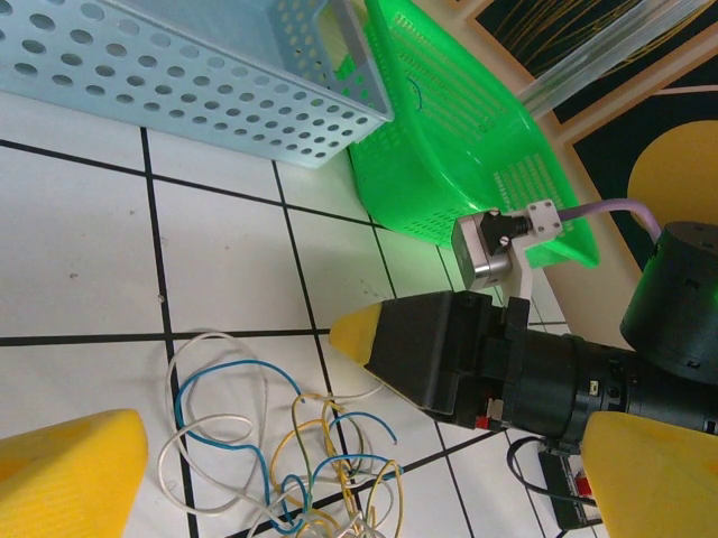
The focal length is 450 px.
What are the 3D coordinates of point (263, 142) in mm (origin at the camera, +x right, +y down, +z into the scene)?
(-67, -92, 315)

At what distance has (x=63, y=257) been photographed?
0.208 meters

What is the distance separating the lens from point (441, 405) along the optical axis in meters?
0.214

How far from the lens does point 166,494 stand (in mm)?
194

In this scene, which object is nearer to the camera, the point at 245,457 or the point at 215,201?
the point at 245,457

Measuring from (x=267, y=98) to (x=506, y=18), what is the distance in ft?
1.620

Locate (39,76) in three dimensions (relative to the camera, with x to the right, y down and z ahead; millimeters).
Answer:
(-156, -96, 216)

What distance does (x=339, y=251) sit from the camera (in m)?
0.354

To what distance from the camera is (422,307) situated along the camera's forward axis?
22.4cm

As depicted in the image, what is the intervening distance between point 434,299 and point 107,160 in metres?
0.195

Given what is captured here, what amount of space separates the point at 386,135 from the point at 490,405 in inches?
9.34

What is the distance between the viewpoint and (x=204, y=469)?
21.1 cm

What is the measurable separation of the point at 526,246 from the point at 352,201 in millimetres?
182

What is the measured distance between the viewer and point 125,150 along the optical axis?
256 mm

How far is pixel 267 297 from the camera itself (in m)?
0.283

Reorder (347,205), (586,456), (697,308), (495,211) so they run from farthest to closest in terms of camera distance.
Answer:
(347,205)
(495,211)
(697,308)
(586,456)

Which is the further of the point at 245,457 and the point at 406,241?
the point at 406,241

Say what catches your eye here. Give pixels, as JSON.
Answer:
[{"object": "cables", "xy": [281, 450]}]
